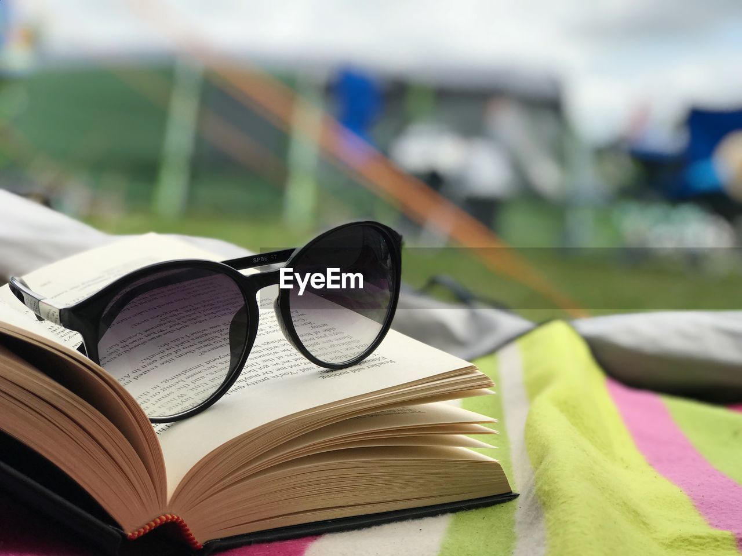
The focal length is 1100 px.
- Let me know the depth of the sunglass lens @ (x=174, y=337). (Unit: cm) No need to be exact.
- I'd estimate 39 cm.
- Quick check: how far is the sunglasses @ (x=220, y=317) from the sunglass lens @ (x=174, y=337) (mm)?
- Around 18 mm, point to point.
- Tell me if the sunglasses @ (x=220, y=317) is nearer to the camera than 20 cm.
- No.
